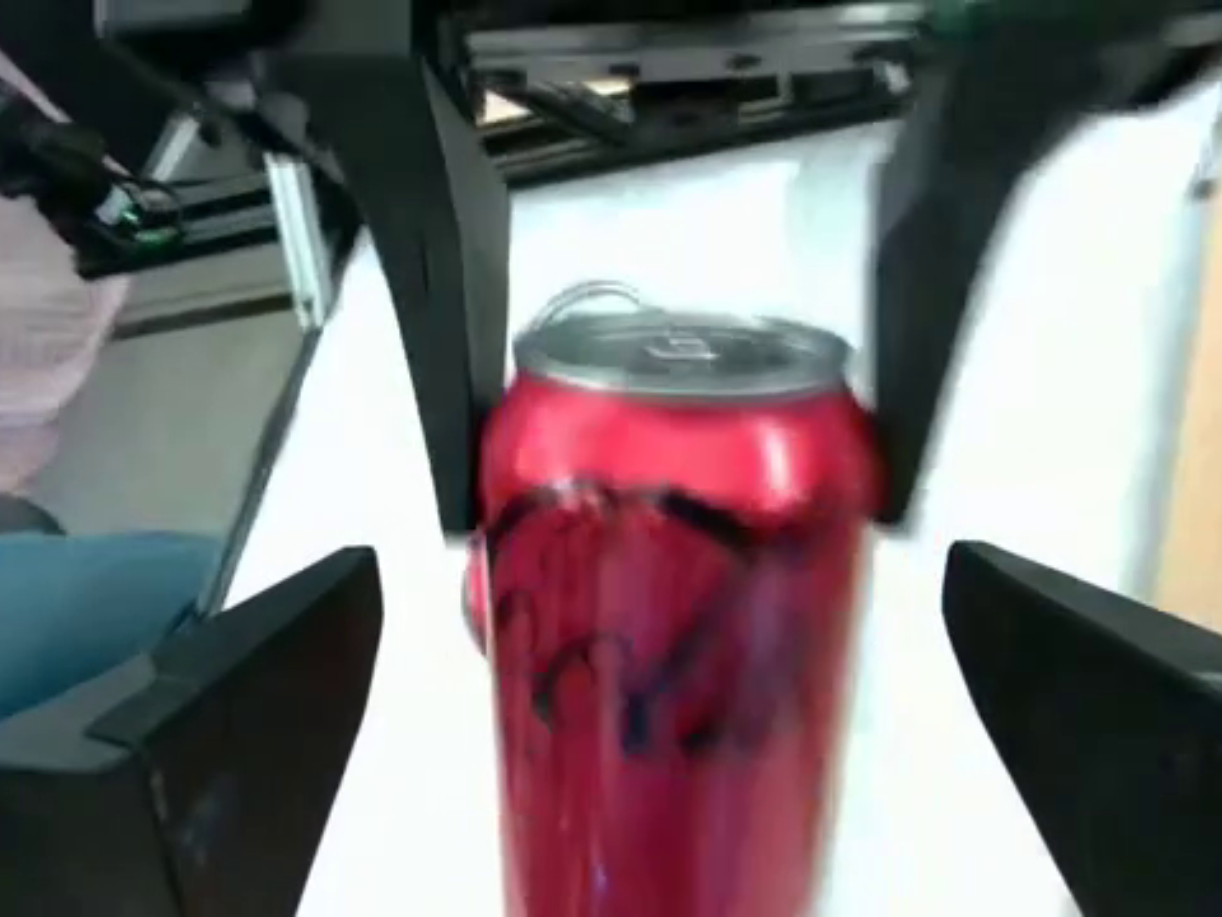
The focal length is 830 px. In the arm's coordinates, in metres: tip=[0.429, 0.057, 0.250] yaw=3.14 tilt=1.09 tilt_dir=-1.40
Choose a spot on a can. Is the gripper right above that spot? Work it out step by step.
Can: at (670, 587)
Going straight down, the gripper lands at: (680, 634)
Offset right in the picture ≈ 0.000 m
Offset up in the picture ≈ 0.005 m
Picture right, in the arm's axes = (cos(yaw), sin(yaw)) = (cos(3.14), sin(3.14)) = (-1.000, 0.002)
Picture up, in the arm's axes = (-sin(yaw), cos(yaw)) = (-0.002, -1.000)
Move = offset right * picture right + offset up * picture up = 0.000 * (-1.000, 0.002) + 0.005 * (-0.002, -1.000) = (0.000, -0.005) m
Goal = tip + move = (0.429, 0.057) + (0.000, -0.005) = (0.429, 0.052) m
Length of the move = sqrt(0.000^2 + (-0.005)^2) = 0.005 m
Lined up (within 0.02 m)? 0.005 < 0.02, so yes
